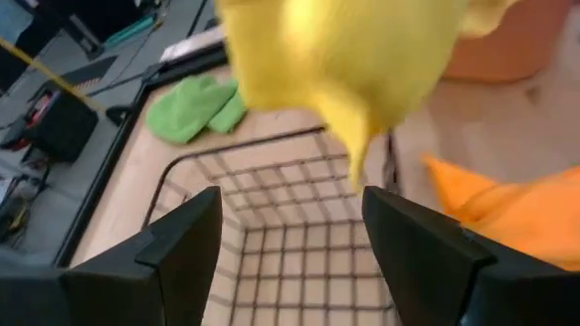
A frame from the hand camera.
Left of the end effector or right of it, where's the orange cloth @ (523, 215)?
right

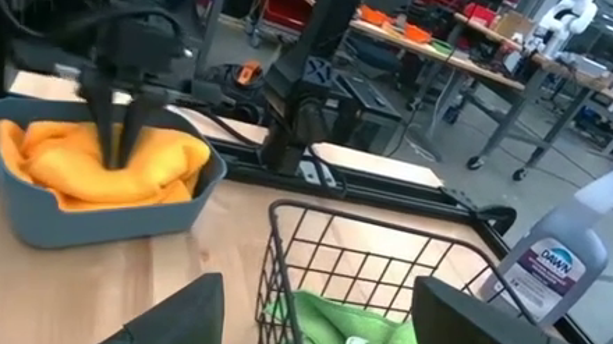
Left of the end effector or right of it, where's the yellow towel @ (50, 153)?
left

